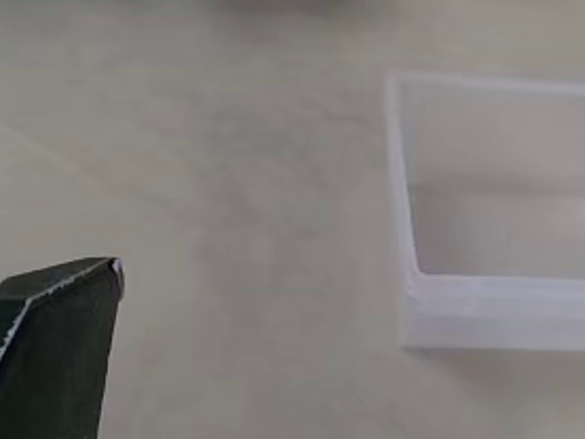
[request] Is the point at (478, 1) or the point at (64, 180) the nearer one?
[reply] the point at (64, 180)
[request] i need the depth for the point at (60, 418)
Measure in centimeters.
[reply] 8.1 cm
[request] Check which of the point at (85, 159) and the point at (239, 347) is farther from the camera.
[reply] the point at (85, 159)
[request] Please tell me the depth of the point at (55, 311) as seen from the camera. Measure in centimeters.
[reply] 8.0 cm
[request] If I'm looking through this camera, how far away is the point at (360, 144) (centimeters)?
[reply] 28.6 cm
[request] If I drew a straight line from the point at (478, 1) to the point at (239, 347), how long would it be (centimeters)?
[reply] 18.9 cm
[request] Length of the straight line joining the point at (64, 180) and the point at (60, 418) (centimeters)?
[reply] 19.3 cm
